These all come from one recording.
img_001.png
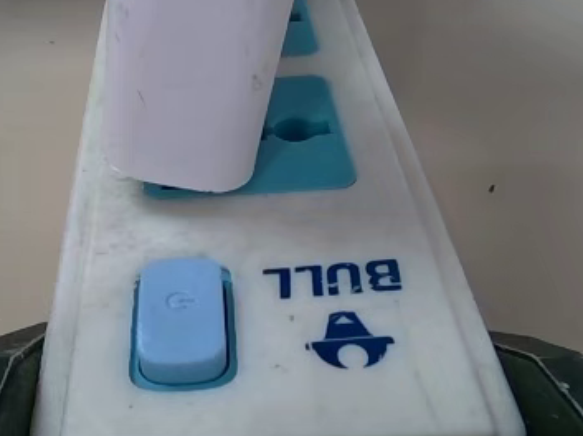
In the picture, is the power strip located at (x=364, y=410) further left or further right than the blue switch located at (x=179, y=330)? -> right
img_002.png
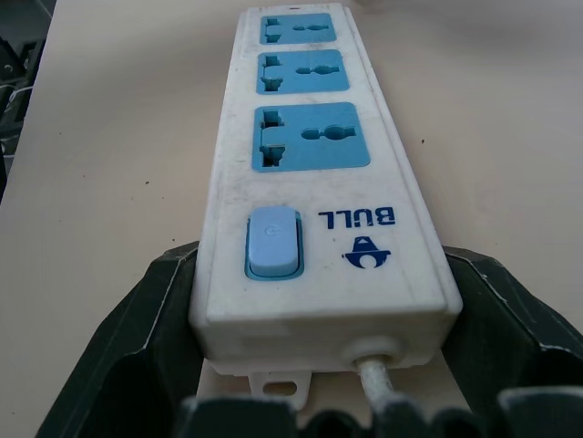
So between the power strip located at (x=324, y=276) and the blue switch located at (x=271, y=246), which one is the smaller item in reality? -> blue switch
